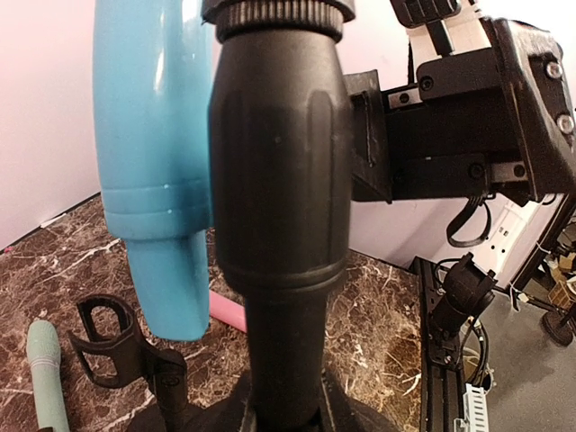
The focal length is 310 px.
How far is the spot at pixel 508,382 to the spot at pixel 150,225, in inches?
It's about 24.1 inches.
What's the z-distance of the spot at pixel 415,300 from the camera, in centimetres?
Depth: 55.0 centimetres.
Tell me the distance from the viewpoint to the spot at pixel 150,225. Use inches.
Roughly 2.7 inches from the viewpoint.
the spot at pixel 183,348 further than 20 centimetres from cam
yes
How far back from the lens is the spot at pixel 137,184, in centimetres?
The spot at pixel 137,184 sits about 6.5 centimetres away.
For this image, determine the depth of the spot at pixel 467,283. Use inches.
I'd estimate 16.1 inches.
